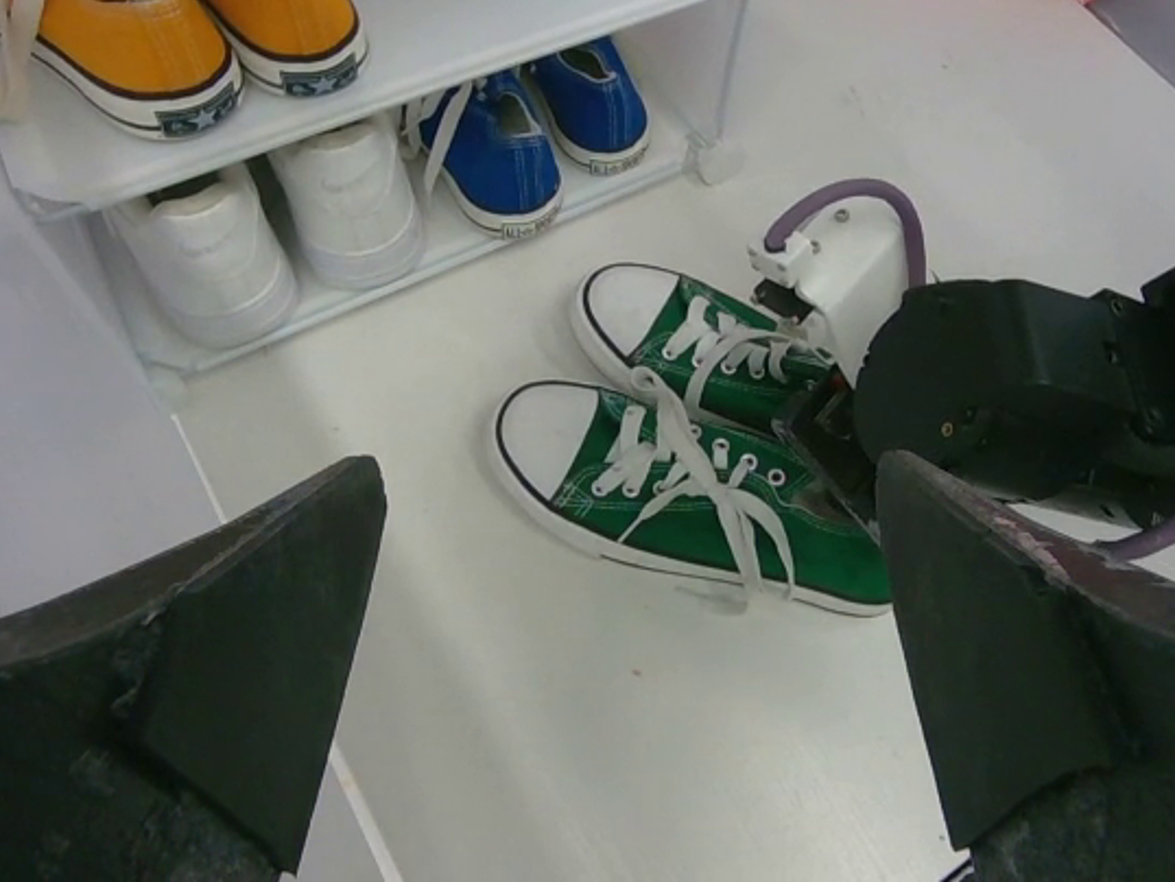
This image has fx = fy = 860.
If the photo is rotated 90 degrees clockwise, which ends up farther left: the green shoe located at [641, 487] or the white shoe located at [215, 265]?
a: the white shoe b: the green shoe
b

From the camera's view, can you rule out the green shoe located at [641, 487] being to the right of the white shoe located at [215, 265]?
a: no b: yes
a

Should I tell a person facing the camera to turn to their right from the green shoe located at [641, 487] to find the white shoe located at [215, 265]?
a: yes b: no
a

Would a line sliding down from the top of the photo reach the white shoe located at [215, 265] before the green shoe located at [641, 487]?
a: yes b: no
a

